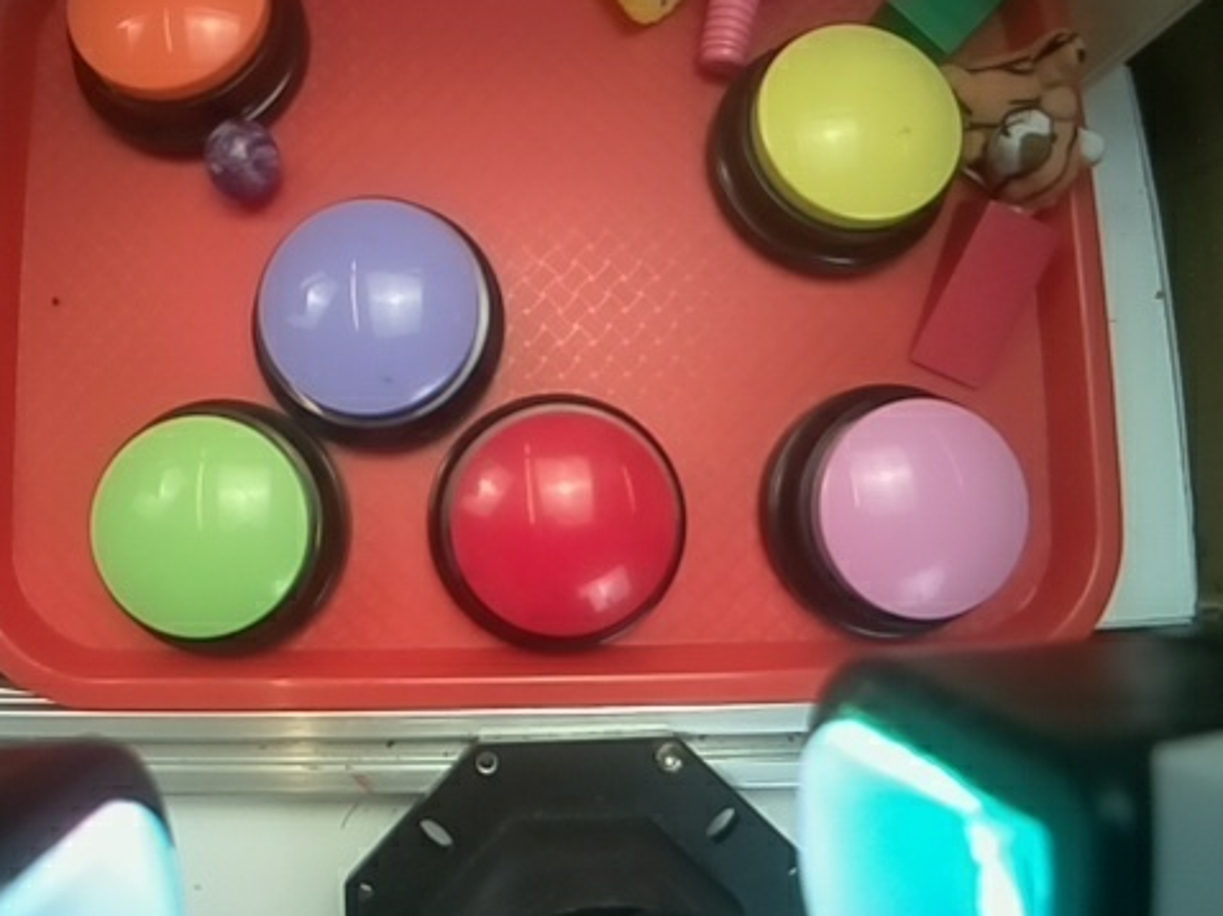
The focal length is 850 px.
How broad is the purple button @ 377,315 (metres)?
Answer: 0.076m
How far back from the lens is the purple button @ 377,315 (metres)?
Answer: 0.270m
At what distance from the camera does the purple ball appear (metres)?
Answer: 0.282m
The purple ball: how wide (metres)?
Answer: 0.028m
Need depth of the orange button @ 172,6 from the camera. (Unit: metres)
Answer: 0.273m
